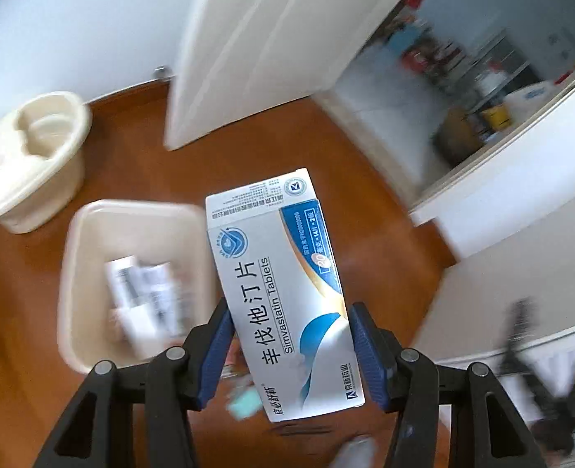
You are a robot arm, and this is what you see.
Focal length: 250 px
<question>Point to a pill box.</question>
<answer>(283, 291)</answer>
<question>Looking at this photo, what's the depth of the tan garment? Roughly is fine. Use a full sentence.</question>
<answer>No tan garment in view, so I can't say.</answer>
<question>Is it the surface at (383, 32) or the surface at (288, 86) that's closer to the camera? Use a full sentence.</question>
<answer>Weighing the surface at (383, 32) against the surface at (288, 86) for camera distance, the nearer is the surface at (288, 86).</answer>
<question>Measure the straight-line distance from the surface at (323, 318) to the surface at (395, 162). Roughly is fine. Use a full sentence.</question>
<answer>distance from the surface at (323, 318) to the surface at (395, 162) is roughly 53 in</answer>
